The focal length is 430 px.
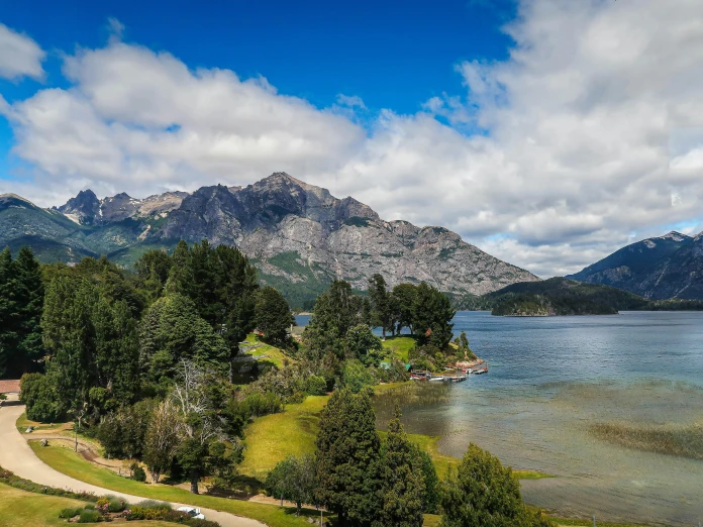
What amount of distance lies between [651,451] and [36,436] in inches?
2923

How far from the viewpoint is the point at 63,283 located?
64.8 meters

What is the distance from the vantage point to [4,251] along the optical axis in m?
76.6

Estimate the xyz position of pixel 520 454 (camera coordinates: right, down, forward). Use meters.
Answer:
(21.94, 24.79, 55.25)

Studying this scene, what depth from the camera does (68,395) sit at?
54746 mm

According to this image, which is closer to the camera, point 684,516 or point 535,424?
point 684,516

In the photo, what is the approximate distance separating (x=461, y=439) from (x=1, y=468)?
53036mm

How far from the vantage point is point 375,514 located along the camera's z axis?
3143cm

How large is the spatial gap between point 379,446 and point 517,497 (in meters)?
11.3

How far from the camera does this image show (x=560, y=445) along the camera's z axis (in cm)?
5785

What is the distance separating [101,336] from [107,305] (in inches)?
198

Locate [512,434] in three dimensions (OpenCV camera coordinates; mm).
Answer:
(24063, 25541, 63659)

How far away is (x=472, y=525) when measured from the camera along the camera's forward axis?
88.6 feet

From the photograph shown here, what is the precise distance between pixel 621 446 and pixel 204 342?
204 feet

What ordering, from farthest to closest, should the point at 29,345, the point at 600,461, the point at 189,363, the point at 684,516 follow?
the point at 29,345
the point at 189,363
the point at 600,461
the point at 684,516

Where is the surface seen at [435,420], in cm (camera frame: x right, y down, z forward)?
(1458, 2705, 7386)

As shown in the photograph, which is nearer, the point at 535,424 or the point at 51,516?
the point at 51,516

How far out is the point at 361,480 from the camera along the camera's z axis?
3242 cm

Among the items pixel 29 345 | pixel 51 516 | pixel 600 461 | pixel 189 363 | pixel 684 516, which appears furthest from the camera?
pixel 29 345

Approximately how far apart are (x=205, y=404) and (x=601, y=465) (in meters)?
45.9

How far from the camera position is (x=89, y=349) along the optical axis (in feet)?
188

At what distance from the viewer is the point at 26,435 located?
163 feet

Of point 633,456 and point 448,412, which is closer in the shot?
point 633,456
